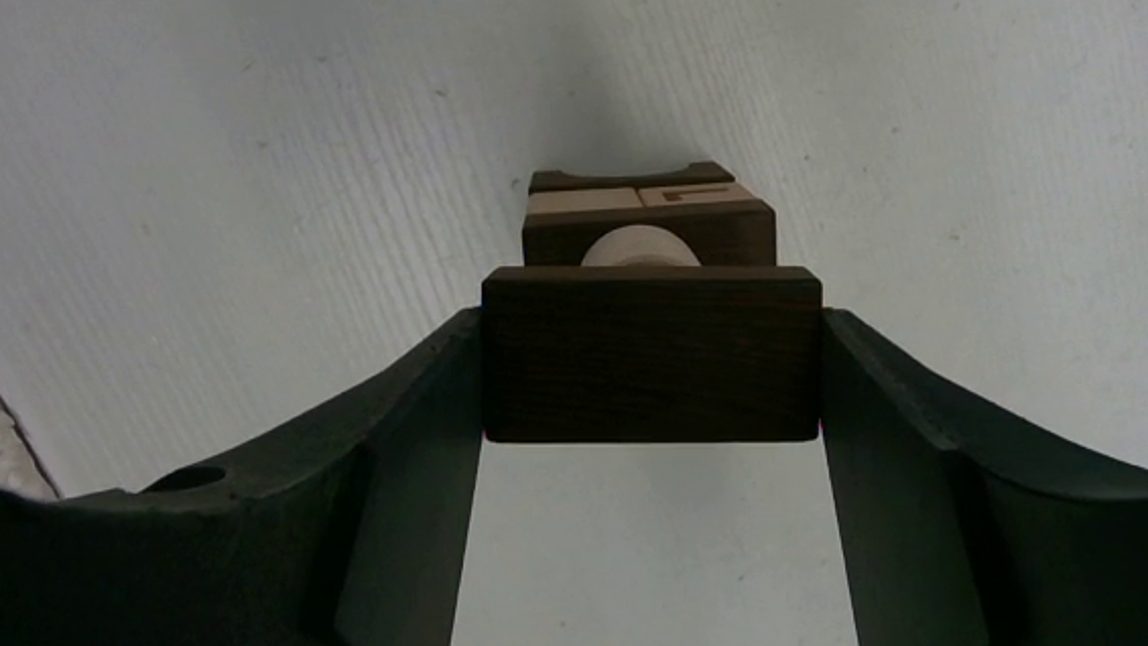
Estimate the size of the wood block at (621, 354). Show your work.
Actual size ≈ 5.6 cm
Opposite edges: (484, 354), (817, 354)
Apparent size = 817 - 484 = 333 px
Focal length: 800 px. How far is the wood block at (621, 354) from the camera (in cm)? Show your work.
Depth = focal length × actual size / apparent size = 800 × 5.6 / 333 = 13.5 cm
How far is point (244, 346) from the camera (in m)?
0.247
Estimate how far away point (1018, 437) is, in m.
0.084
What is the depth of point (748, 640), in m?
0.289
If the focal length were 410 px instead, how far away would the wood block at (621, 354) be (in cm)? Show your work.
Depth = focal length × actual size / apparent size = 410 × 5.6 / 333 = 6.9 cm
